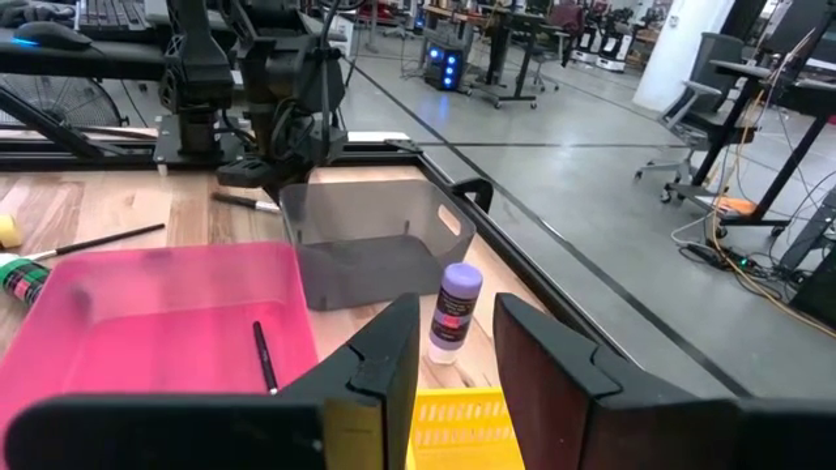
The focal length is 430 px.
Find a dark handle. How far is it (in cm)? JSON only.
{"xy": [246, 203], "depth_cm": 58.6}
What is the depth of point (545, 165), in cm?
351.3
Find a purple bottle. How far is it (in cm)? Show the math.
Pixel: (456, 307)
Edges: (435, 308), (472, 317)
Apparent span = √((472 − 435)² + (317 − 308)²) = 38 px
True span ≈ 3.3 cm
Distance = focal length × true span ÷ apparent span = 430 × 3.3 ÷ 38 = 37.3 cm
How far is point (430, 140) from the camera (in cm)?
353.6
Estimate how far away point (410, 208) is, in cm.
56.8
